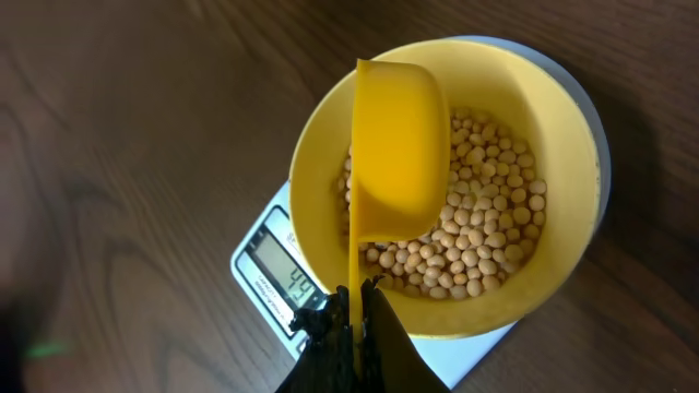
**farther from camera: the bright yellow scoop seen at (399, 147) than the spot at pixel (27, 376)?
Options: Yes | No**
No

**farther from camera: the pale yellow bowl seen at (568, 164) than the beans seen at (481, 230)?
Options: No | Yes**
No

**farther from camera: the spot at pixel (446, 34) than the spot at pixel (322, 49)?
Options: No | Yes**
No

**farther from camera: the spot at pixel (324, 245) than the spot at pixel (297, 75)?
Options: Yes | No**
No

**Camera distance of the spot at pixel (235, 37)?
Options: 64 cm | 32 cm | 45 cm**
32 cm

